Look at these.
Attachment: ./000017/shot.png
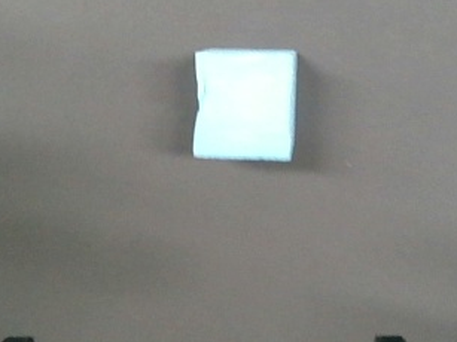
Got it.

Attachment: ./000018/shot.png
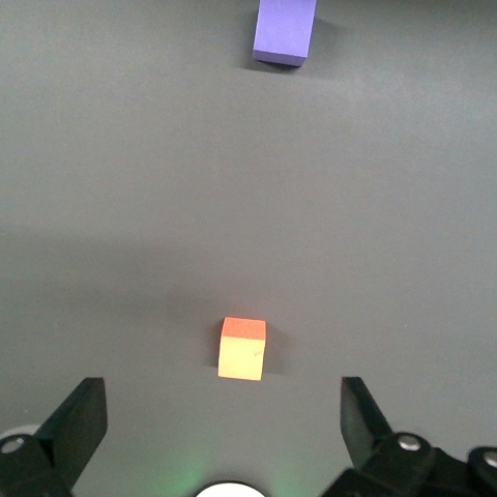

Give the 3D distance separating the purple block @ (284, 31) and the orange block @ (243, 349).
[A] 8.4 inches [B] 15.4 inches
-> B
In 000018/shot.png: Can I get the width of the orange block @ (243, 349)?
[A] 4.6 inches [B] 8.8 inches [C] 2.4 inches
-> C
